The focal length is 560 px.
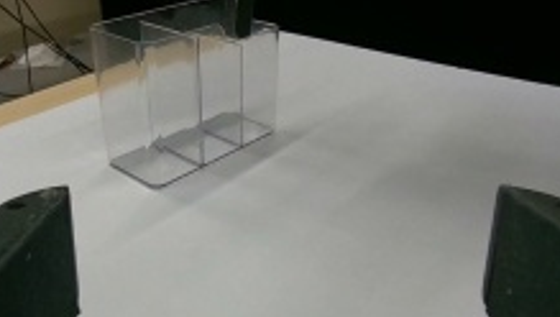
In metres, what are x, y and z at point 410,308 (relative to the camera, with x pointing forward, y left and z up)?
(0.283, -0.065, -0.076)

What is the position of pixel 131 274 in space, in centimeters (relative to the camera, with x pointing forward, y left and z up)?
(29.3, 8.0, -6.3)

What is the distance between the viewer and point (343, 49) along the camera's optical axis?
0.65 metres

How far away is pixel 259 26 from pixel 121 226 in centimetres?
18.4

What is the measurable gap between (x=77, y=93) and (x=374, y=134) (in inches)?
12.21

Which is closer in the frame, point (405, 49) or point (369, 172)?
point (369, 172)

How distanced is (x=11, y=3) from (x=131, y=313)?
163.9 cm

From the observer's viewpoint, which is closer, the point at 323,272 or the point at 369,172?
the point at 323,272

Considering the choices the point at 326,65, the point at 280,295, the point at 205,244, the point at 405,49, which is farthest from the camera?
the point at 405,49

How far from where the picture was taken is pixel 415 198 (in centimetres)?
37.7

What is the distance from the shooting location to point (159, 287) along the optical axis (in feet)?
0.94

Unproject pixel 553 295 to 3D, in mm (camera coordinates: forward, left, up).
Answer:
(87, -42, -21)

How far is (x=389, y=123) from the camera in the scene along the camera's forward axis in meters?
0.48

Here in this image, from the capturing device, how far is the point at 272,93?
1.410ft

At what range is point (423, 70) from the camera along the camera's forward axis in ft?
1.95

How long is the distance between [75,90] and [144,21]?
23.4 centimetres

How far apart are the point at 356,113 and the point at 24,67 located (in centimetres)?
171.2

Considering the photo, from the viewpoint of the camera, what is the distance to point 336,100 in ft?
1.69

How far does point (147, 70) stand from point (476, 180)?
239 mm

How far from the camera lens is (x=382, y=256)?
31.8cm

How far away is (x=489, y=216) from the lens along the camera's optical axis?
0.36 metres

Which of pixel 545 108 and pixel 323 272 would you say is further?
pixel 545 108

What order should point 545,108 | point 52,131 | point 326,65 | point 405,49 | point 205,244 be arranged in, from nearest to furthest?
point 205,244
point 52,131
point 545,108
point 326,65
point 405,49
